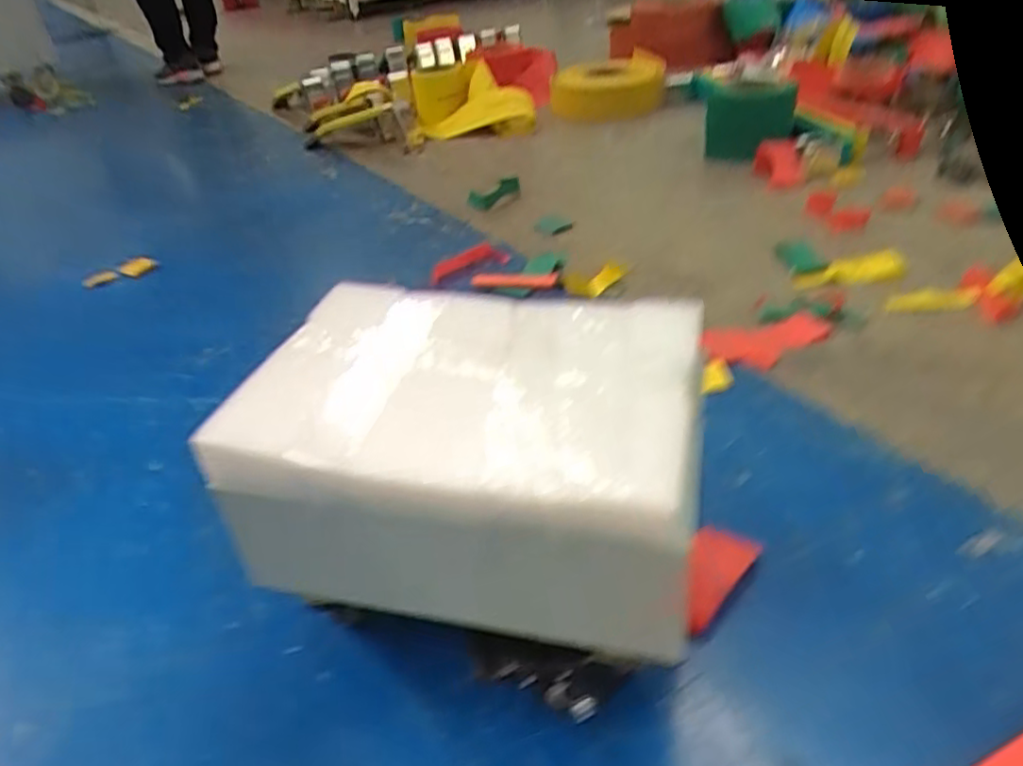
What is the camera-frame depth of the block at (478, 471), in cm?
49.9
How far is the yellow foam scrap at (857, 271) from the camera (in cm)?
98.1
